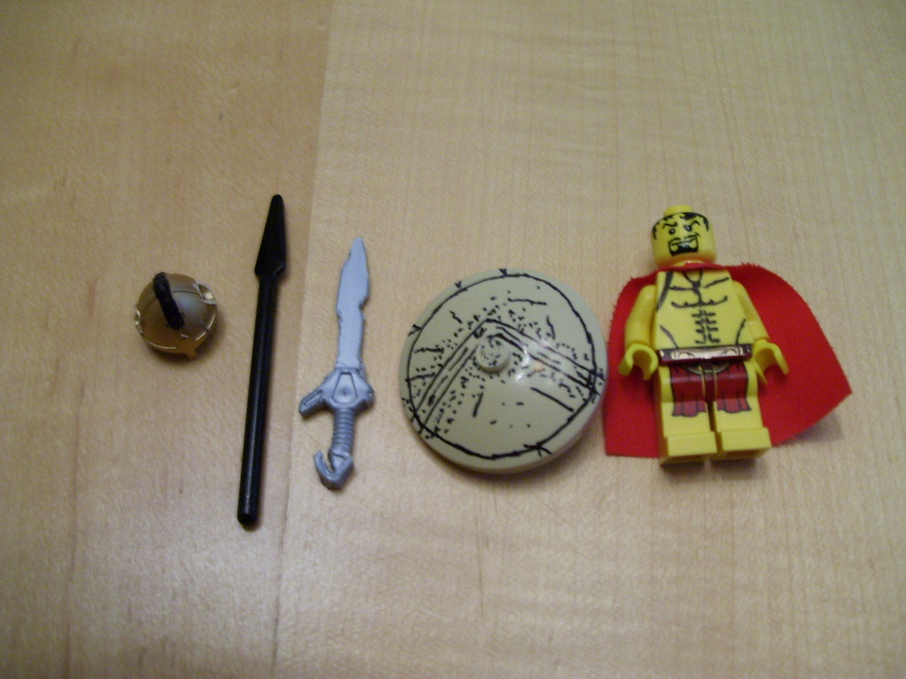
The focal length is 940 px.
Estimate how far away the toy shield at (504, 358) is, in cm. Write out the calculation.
Edge pixels: (400, 371), (606, 371)
Actual size ≈ 3.2 cm
Apparent size = 606 - 400 = 206 px
Distance from the camera = focal length × actual size / apparent size = 940 × 3.2 / 206 = 14.6 cm
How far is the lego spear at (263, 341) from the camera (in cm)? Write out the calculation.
Edge pixels: (276, 194), (251, 529)
Actual size ≈ 5.6 cm
Apparent size = √((276 - 251)² + (529 - 194)²) = 336 px
Distance from the camera = focal length × actual size / apparent size = 940 × 5.6 / 336 = 15.7 cm
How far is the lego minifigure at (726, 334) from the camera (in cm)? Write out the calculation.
Edge pixels: (685, 205), (685, 462)
Actual size ≈ 4.0 cm
Apparent size = 462 - 205 = 257 px
Distance from the camera = focal length × actual size / apparent size = 940 × 4.0 / 257 = 14.6 cm
